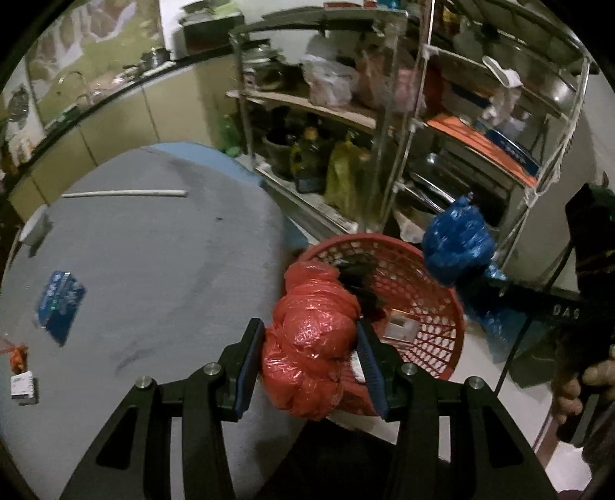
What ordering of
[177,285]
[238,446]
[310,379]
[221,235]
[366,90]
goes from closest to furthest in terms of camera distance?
[310,379] < [238,446] < [177,285] < [221,235] < [366,90]

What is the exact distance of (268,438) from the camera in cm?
14.3

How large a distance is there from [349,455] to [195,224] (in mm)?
315

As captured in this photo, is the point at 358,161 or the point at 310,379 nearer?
the point at 310,379

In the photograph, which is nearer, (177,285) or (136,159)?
(177,285)

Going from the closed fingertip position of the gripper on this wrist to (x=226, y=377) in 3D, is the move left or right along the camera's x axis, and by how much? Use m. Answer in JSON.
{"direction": "left", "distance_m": 0.028}

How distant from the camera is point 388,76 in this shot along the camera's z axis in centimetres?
40.2

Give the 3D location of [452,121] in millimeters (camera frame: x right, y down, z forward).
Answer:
(398, -389, 471)

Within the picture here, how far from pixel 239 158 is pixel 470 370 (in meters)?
1.704

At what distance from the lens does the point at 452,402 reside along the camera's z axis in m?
0.061

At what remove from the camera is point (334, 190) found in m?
0.807

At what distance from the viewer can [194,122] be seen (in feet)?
3.821

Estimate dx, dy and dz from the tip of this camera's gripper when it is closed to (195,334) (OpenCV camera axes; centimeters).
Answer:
(-10.1, 2.9, 6.0)

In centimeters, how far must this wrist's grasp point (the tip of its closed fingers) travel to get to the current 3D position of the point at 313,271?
3.1

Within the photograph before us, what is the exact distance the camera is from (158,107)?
3.051ft

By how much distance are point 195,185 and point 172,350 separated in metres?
0.242

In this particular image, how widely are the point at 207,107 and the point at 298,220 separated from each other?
0.967 metres

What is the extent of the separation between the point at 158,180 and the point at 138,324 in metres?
0.271

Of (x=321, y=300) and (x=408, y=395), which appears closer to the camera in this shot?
(x=408, y=395)

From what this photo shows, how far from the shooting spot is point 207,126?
48.82 inches

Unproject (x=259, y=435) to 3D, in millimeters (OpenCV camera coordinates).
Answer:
(-37, 130, 144)

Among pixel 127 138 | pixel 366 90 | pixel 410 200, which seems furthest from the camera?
pixel 127 138

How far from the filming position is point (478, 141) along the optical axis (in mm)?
413

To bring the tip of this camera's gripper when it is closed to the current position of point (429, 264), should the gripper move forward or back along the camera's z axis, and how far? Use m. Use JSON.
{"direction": "forward", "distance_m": 0.053}

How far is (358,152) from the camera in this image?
66.5 centimetres

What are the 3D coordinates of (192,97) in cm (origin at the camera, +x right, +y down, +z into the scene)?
(-68.9, -99.8, 103.2)

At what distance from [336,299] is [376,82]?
2.021 ft
